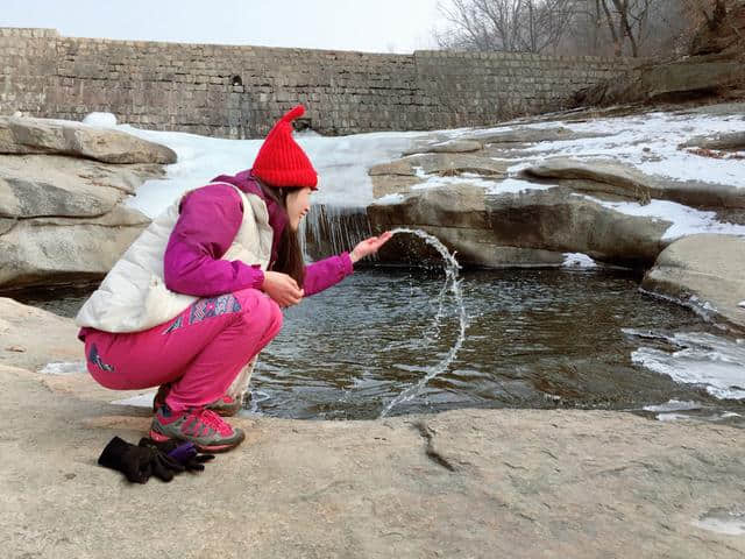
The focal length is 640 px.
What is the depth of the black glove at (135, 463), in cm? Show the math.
Edges: (97, 462), (182, 466)
Actual size ≈ 23.0 cm
Size in pixels = sqrt((182 - 97)^2 + (466 - 462)^2) = 85 px
Distance = focal length * actual size / size in pixels = 640 * 23.0 / 85 = 173.2 cm
